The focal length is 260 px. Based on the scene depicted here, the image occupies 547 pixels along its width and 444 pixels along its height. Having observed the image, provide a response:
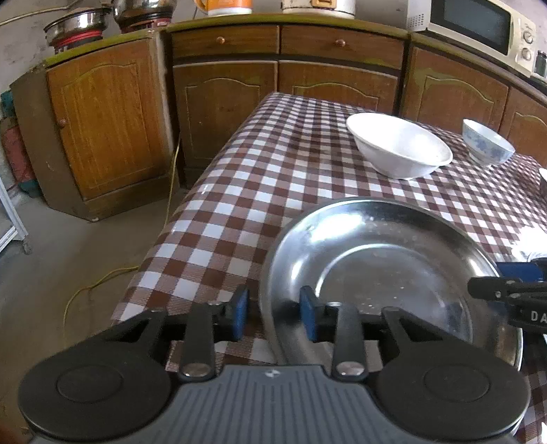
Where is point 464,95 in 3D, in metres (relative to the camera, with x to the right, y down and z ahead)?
(0.593, -0.403, 0.578)

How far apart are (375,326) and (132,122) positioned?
0.95 metres

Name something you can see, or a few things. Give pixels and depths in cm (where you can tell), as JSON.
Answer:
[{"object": "checked table", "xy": [261, 176], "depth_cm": 28.7}, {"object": "microwave", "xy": [482, 26]}, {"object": "large steel plate", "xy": [391, 270], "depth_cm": 19.8}]

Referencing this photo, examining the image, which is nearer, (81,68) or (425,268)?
(425,268)

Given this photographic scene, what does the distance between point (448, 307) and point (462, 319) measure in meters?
0.02

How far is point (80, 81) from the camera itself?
57.6cm

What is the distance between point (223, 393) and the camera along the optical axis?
0.05 metres

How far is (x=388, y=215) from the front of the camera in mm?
225

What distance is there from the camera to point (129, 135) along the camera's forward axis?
2.600 ft

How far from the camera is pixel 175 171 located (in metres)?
0.97

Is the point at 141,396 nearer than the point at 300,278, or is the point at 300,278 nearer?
the point at 141,396

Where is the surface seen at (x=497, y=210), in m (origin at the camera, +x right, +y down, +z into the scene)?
(0.331, -0.022, 0.280)

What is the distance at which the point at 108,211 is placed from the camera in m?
0.91

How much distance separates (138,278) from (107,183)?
867mm

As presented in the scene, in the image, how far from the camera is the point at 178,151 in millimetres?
961

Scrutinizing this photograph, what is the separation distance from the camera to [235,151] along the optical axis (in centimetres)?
32.6

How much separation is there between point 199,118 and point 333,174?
2.321ft

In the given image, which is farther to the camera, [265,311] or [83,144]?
[83,144]
